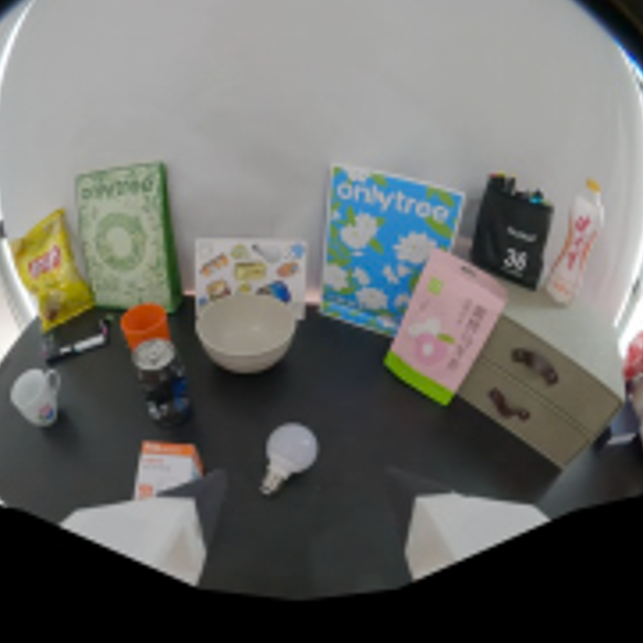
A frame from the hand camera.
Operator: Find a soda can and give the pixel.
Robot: (161,378)
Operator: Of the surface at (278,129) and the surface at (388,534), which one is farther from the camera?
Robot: The surface at (278,129), I'd say.
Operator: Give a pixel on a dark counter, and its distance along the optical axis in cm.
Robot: (364,456), 37cm
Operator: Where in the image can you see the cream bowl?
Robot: (246,332)
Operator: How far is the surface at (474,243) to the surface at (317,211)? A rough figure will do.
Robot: Around 28cm, point to point.
